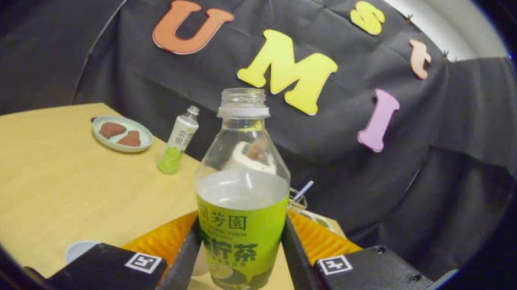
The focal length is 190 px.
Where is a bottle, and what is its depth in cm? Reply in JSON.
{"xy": [243, 173], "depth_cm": 10.3}
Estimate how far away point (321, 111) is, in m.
0.697
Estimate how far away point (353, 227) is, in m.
0.752
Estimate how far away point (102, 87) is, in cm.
63.5
